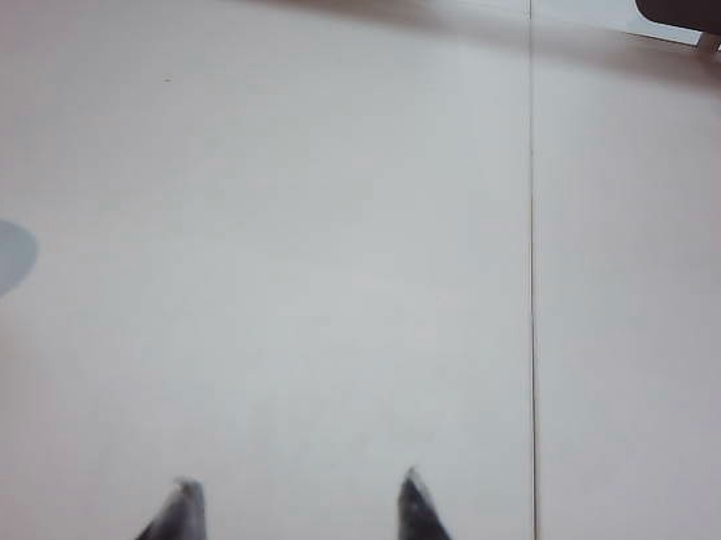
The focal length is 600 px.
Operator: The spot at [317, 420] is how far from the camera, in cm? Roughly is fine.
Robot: Estimated at 28 cm.
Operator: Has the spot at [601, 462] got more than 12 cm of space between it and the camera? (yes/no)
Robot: Yes.
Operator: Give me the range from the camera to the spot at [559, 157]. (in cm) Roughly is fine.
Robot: The depth is 48 cm.
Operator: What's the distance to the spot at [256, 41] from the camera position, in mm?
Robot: That's 564 mm.
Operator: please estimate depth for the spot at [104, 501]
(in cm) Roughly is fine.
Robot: Estimated at 25 cm.
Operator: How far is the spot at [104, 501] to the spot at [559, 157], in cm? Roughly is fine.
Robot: I get 39 cm.
